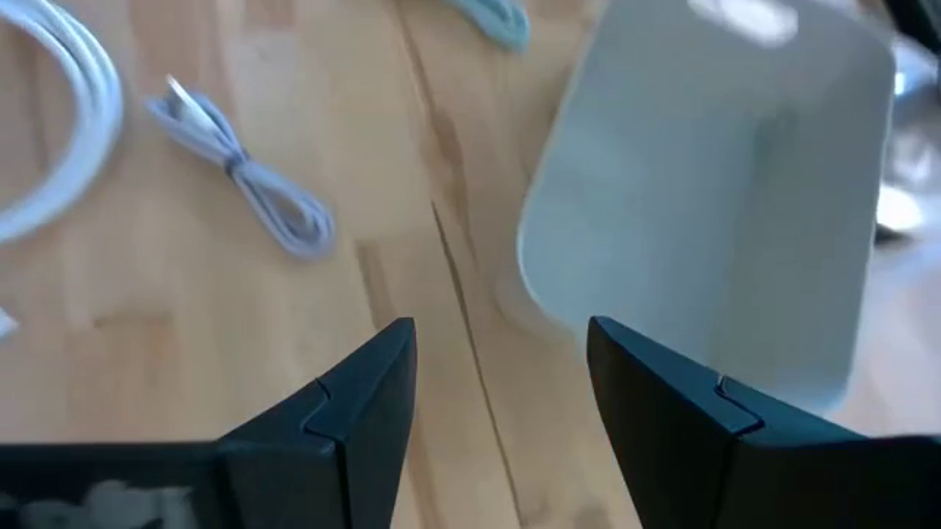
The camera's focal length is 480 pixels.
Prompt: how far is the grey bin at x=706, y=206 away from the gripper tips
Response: approximately 216 mm

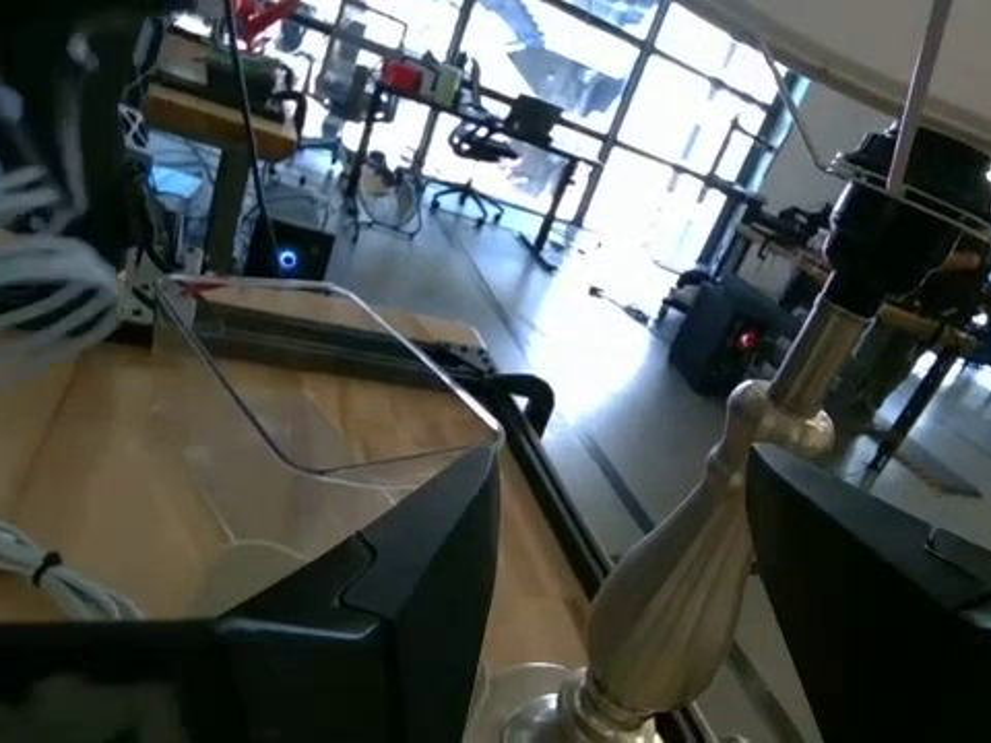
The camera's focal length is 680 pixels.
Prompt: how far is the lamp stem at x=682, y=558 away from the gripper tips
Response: approximately 166 mm

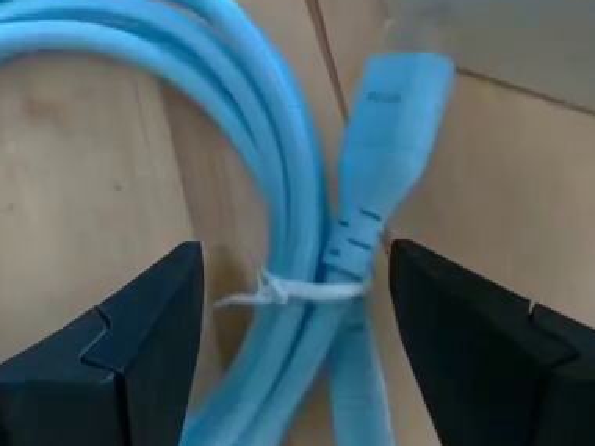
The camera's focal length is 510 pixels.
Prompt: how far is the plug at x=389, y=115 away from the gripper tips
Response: approximately 36 mm

